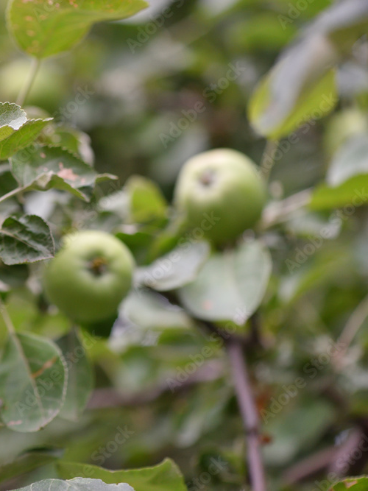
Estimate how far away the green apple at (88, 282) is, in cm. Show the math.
Edge pixels: (88, 230), (88, 324)
Physical span ≈ 4.3 cm
Apparent span = 324 − 230 = 94 px
Focal length ≈ 2400 px
Distance = focal length × physical span / apparent span = 2400 × 4.3 / 94 = 109.8 cm
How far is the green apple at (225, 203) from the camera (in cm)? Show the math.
Edge pixels: (220, 148), (220, 245)
Physical span ≈ 4.8 cm
Apparent span = 245 − 148 = 97 px
Distance = focal length × physical span / apparent span = 2400 × 4.8 / 97 = 118.8 cm
